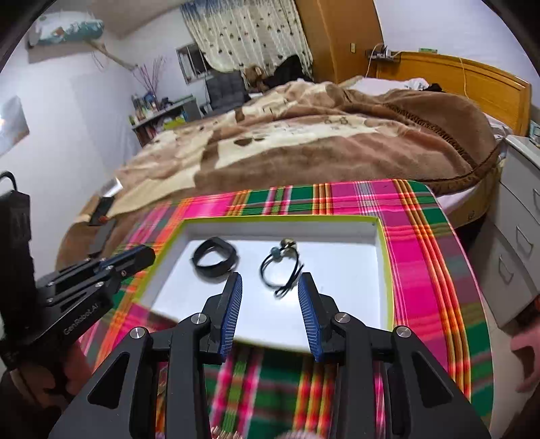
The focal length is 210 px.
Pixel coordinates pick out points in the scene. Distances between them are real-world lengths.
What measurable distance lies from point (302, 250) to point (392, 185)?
202mm

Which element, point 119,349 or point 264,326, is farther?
point 264,326

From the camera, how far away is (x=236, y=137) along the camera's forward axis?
2.627 feet

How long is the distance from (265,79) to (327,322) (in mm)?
2463

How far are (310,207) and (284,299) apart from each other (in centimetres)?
15.3

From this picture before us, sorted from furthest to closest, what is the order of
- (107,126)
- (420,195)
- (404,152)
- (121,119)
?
(121,119), (107,126), (404,152), (420,195)

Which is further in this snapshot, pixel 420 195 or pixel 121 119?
pixel 121 119

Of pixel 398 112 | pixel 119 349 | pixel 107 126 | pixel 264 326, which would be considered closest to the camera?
pixel 119 349

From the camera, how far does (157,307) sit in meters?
0.232

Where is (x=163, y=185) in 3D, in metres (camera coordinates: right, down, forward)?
(-0.365, -0.141, 0.646)

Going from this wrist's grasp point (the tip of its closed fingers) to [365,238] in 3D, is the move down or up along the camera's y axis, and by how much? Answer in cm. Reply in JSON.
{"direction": "up", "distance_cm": 2.1}

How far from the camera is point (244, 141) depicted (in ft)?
2.391

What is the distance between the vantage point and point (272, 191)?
1.186ft

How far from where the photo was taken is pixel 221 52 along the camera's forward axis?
5.674 ft

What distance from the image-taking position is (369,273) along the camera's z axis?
205 millimetres

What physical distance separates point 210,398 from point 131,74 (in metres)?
3.138

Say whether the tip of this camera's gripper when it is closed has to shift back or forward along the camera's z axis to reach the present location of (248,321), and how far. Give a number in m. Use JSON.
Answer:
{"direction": "forward", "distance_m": 0.069}

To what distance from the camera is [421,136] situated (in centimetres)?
49.4

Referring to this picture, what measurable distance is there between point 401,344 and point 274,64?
2.704m

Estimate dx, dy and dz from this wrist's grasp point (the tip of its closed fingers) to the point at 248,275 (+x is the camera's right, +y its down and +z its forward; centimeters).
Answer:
(-2.5, 2.1, 11.3)

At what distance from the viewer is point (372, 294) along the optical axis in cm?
18.6

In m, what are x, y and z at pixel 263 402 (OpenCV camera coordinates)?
(-0.004, 0.154, 0.134)

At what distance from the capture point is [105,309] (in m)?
0.095

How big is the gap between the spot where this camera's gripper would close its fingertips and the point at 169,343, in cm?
7.6

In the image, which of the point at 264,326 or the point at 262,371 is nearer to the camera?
the point at 262,371

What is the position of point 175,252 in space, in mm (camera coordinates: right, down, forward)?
(-140, 39, 289)

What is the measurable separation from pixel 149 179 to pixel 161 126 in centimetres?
185.5
